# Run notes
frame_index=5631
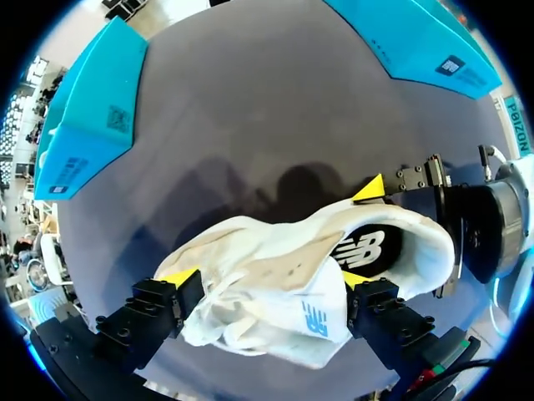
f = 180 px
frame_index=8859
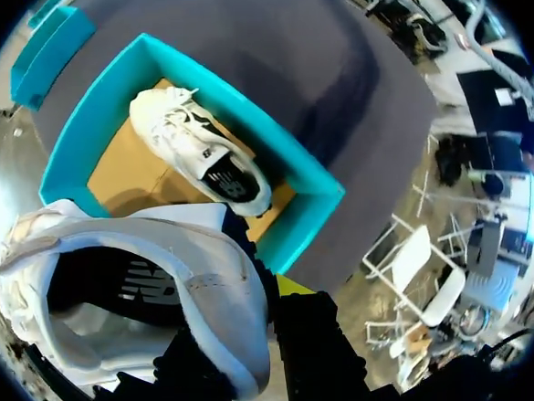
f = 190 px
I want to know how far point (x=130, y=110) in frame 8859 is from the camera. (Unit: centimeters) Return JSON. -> {"estimate_cm": 23}
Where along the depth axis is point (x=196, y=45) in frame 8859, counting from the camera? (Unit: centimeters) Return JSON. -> {"estimate_cm": 29}
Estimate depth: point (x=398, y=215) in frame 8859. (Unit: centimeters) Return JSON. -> {"estimate_cm": 136}
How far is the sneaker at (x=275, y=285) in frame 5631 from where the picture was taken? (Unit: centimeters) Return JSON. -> {"estimate_cm": 8}
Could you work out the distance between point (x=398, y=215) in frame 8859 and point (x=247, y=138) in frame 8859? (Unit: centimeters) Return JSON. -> {"estimate_cm": 158}
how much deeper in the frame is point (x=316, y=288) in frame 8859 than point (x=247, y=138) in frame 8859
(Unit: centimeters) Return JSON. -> {"estimate_cm": 10}
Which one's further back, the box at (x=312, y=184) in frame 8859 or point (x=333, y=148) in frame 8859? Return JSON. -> {"estimate": "point (x=333, y=148) in frame 8859"}
